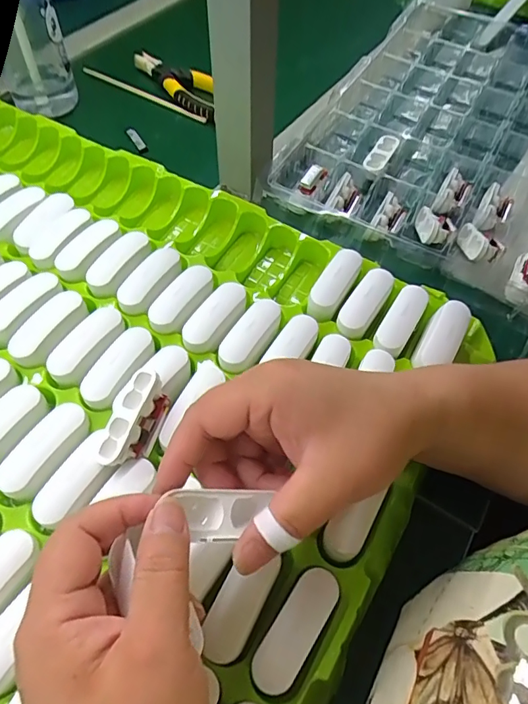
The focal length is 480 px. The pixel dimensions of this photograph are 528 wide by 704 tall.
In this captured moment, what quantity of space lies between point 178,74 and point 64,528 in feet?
1.83

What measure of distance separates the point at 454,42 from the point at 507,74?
87mm

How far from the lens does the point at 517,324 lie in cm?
41.2

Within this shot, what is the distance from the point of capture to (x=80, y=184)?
0.49m

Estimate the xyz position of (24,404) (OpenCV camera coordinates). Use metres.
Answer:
(-0.158, 0.034, 0.318)

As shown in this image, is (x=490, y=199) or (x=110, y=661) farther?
(x=490, y=199)

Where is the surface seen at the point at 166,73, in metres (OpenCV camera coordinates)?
(-0.118, -0.338, 0.585)

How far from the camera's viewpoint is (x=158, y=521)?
0.21m

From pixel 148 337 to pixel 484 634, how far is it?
0.877 feet

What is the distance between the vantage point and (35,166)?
19.53 inches

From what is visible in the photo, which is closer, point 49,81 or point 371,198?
point 371,198

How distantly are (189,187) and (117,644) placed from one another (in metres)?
0.38

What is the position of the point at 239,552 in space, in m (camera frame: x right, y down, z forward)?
(-0.011, 0.090, 0.216)

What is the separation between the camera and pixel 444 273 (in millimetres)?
430

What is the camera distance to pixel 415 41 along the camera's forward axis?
633mm

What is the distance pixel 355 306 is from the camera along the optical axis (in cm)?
36.4

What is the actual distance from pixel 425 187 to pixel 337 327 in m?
0.19

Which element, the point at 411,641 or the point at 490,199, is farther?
the point at 490,199

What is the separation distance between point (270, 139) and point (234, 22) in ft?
0.36

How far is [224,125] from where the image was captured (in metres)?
0.44

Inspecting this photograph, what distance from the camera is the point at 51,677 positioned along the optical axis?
17.0 cm

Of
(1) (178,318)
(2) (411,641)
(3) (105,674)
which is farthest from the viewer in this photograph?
(1) (178,318)

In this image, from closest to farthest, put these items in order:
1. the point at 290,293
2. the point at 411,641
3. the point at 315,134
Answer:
the point at 411,641, the point at 290,293, the point at 315,134
